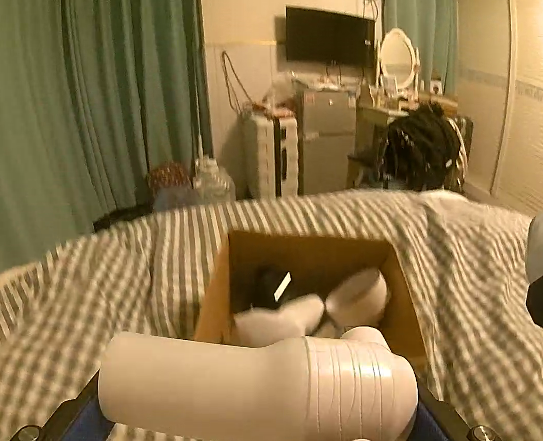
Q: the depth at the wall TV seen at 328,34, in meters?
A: In camera coordinates, the wall TV seen at 328,34 has a depth of 2.074 m.
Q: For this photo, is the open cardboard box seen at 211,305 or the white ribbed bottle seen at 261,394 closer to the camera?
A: Between the open cardboard box seen at 211,305 and the white ribbed bottle seen at 261,394, the one more in the foreground is the white ribbed bottle.
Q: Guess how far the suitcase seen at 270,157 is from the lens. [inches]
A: The distance between the lens and the suitcase seen at 270,157 is 77.8 in.
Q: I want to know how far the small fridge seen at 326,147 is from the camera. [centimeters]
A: The small fridge seen at 326,147 sits 209.1 cm from the camera.
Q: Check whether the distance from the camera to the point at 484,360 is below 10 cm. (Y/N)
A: N.
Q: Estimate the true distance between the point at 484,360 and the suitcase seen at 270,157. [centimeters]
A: Measured point to point, the point at 484,360 and the suitcase seen at 270,157 are 180.7 cm apart.
